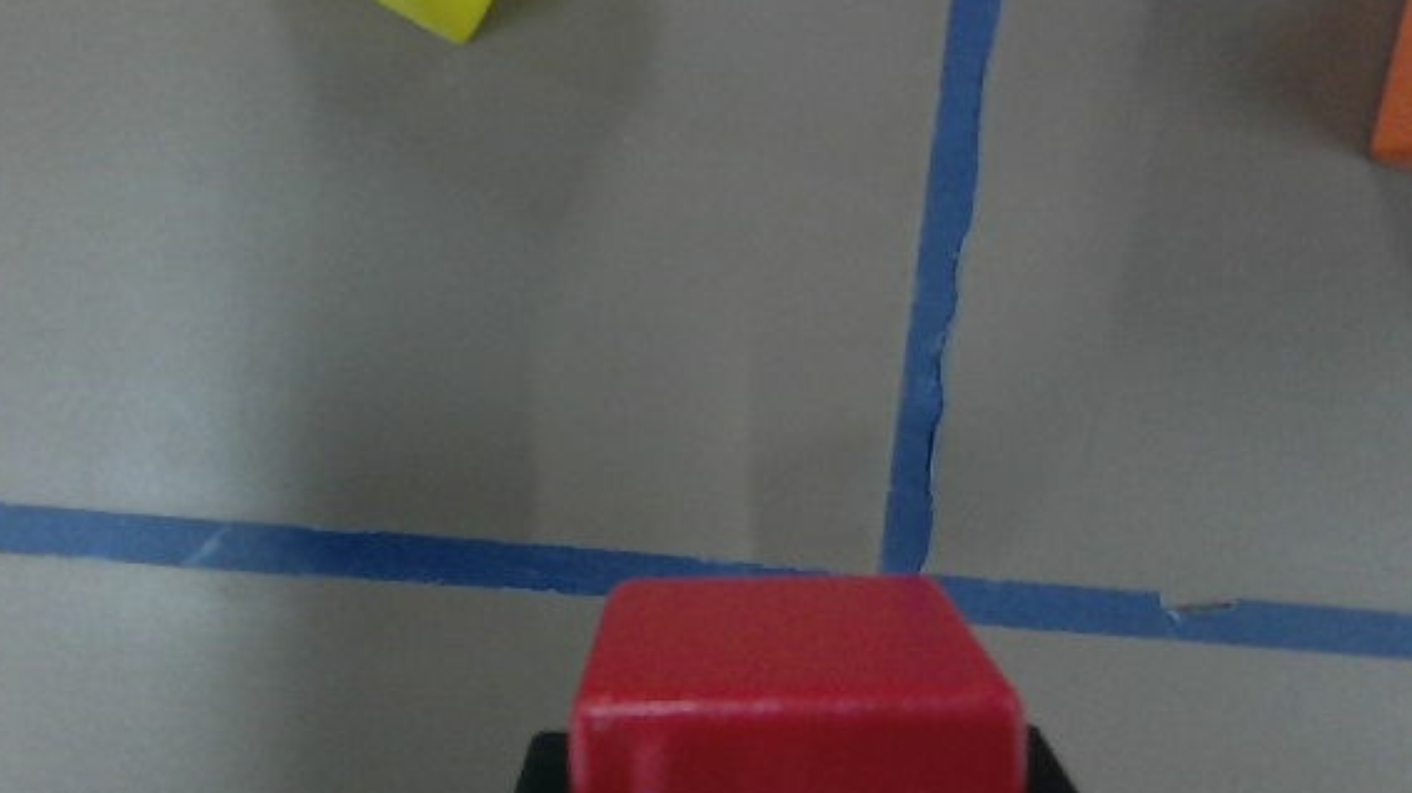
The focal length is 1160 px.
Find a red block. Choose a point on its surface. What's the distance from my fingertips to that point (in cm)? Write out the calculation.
Where the fingertips would meet: at (780, 790), depth: about 16.0 cm
Red block: at (802, 746), depth: about 13.2 cm
Forward = object depth - fingertip depth = 13.2 - 16.0 = -2.8 cm
Right of the fingertips: about 0.0 cm
Down from the fingertips: about -1.5 cm
Distance = sqrt(forward^2 + right^2 + down^2) = sqrt((-2.8)^2 + 0.0^2 + (-1.5)^2) = 3.2 cm
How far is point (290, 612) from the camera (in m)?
0.232
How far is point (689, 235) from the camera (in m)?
0.225
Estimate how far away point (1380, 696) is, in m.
0.242
